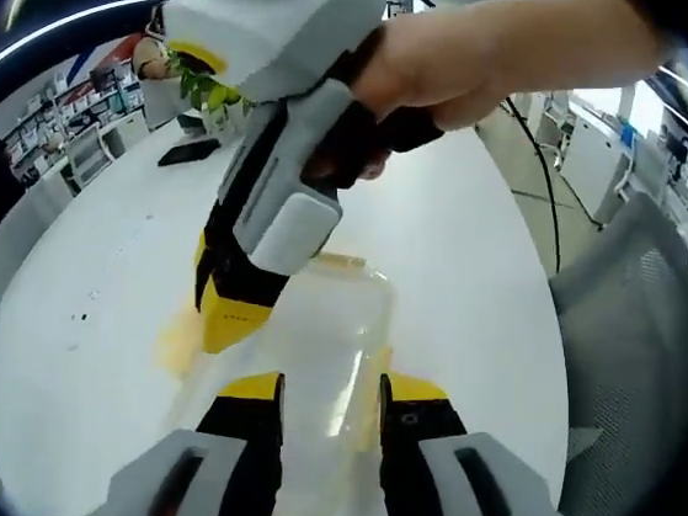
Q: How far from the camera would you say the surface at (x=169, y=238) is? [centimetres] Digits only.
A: 31.1
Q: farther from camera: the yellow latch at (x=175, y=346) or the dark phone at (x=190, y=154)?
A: dark phone
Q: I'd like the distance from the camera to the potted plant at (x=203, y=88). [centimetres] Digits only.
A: 43.1
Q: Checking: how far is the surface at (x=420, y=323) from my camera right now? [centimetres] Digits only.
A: 22.2
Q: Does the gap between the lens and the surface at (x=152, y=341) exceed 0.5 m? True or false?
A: False.
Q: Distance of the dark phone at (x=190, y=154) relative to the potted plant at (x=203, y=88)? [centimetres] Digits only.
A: 16.3
